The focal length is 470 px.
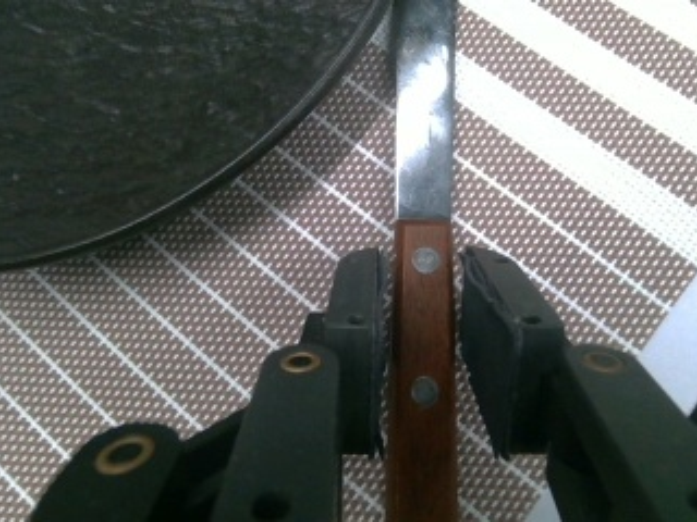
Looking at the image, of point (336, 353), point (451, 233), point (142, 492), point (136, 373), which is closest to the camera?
point (142, 492)

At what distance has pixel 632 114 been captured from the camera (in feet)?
0.37

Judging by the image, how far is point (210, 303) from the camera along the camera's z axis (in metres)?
0.12

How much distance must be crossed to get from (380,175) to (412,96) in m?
0.02

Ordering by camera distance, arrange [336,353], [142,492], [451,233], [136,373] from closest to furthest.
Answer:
[142,492] < [336,353] < [451,233] < [136,373]

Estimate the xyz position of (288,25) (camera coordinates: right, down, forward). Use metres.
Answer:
(-0.014, -0.054, 0.108)

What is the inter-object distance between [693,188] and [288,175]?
0.10 m

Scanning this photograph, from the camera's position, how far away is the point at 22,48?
4.82 inches

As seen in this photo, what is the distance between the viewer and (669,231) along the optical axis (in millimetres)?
108

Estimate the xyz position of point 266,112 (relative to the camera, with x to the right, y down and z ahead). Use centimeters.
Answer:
(-1.7, -3.1, 10.0)

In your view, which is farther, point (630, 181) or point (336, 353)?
point (630, 181)

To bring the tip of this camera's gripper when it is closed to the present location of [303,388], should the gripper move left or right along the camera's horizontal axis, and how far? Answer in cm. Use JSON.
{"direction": "left", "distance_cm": 2.2}

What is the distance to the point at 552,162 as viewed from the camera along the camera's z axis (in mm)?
114

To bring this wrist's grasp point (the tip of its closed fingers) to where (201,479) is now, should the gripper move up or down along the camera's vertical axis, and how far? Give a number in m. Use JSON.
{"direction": "down", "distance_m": 0.020}

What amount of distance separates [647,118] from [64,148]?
0.458 feet

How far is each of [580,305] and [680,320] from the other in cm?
2.3

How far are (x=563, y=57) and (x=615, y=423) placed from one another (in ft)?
0.32

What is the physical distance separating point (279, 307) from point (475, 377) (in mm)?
52

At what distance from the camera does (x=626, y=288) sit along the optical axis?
0.11m

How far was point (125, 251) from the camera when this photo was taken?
0.12m

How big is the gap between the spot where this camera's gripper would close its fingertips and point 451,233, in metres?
0.02

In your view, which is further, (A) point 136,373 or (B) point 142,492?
(A) point 136,373

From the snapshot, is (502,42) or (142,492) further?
(502,42)

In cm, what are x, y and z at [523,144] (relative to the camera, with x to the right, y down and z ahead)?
(4.4, -2.9, 11.6)

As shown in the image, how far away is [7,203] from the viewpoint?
10.7cm

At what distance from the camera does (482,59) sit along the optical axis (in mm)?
119

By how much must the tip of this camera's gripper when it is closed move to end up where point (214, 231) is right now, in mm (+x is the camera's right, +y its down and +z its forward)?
(-49, -15, 8)
